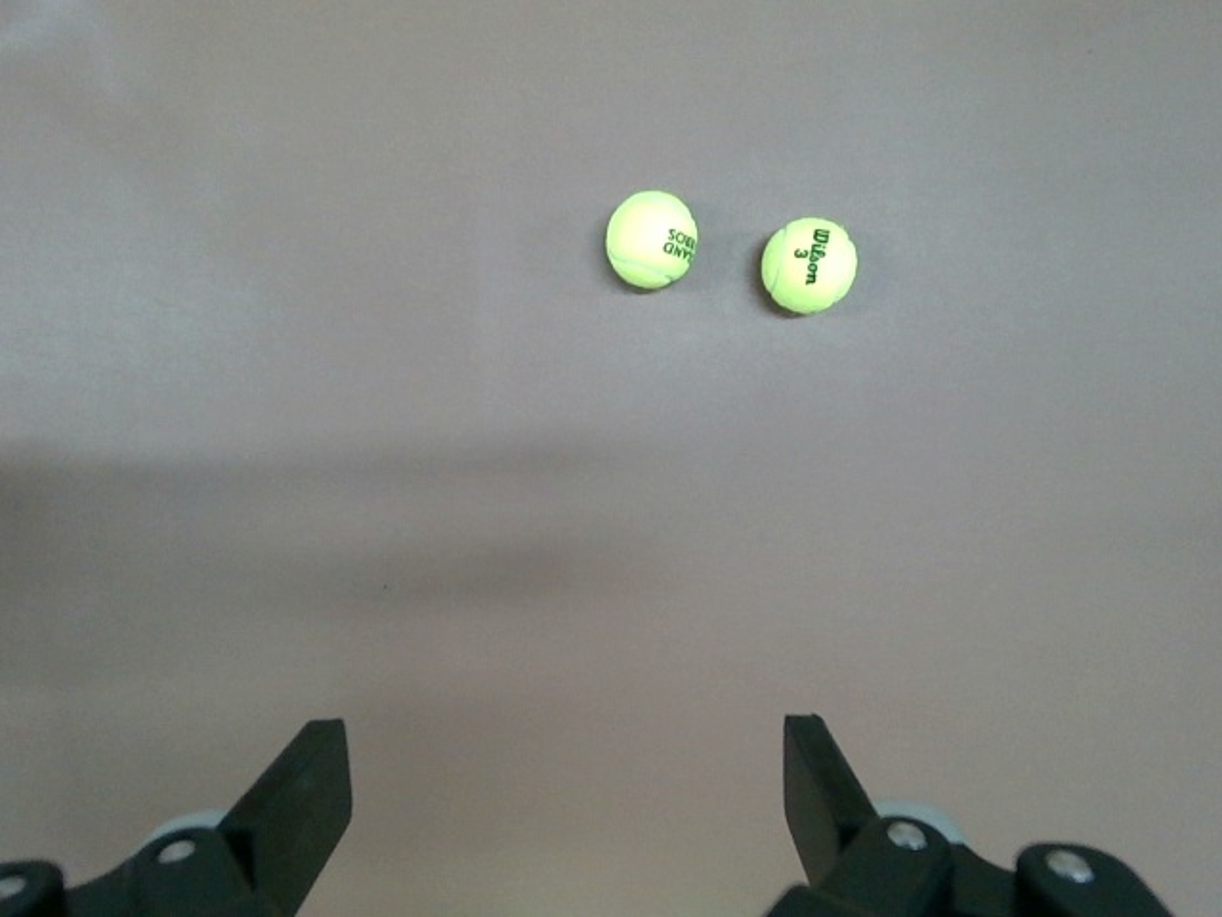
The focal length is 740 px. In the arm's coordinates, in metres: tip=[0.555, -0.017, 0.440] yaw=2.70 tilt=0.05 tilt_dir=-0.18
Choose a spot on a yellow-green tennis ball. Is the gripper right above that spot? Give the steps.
Yellow-green tennis ball: pixel (808, 268)
Where the gripper would land: (621, 464)
Offset right in the image ≈ 0.138 m
Offset up in the image ≈ 0.147 m
Image right, in the arm's axes = (cos(yaw), sin(yaw)) = (cos(2.70), sin(2.70)) = (-0.904, 0.427)
Image up, in the arm's axes = (-sin(yaw), cos(yaw)) = (-0.427, -0.904)
Move = offset right × image right + offset up × image up = 0.138 × (-0.904, 0.427) + 0.147 × (-0.427, -0.904) = (-0.188, -0.074) m
Goal = tip + move = (0.555, -0.017) + (-0.188, -0.074) = (0.367, -0.091) m
Length of the move = √((-0.188)² + (-0.074)²) = 0.202 m
Lined up (within 0.02 m)? 0.202 ≥ 0.02, so no
